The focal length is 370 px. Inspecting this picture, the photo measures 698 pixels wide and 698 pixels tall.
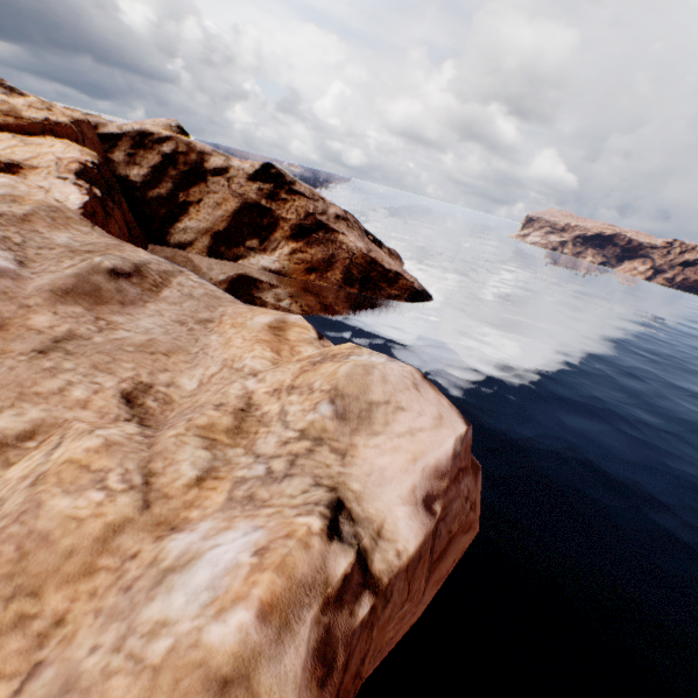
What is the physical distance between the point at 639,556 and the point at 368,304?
2659cm

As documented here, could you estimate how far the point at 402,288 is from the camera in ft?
129

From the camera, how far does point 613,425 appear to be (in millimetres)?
24985

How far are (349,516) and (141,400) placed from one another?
4761 millimetres

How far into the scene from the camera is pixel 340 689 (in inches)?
138

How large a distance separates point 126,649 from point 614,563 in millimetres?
17639

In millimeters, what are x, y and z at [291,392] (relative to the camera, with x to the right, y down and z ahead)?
(-1098, 836, 7212)

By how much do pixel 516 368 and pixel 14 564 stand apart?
31.2 m

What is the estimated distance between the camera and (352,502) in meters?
5.03

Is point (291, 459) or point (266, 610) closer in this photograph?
point (266, 610)

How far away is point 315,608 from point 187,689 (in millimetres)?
1147

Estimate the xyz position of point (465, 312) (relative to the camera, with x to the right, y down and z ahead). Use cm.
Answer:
(1296, -399, 4117)

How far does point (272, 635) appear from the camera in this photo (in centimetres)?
326

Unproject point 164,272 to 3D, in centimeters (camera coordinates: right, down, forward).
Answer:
(-504, -210, 1038)

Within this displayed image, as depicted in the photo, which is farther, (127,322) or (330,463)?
(127,322)

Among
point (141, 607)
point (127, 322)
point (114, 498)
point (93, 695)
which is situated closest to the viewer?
point (93, 695)

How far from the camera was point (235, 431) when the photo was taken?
20.9 ft

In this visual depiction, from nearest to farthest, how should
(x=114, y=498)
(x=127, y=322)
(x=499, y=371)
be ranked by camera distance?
1. (x=114, y=498)
2. (x=127, y=322)
3. (x=499, y=371)

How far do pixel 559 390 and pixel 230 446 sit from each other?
28.6 meters

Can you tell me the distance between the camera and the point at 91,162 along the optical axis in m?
26.4

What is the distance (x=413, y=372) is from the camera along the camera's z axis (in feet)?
24.4

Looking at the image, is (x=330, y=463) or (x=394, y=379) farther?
(x=394, y=379)

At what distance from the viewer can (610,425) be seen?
24869mm
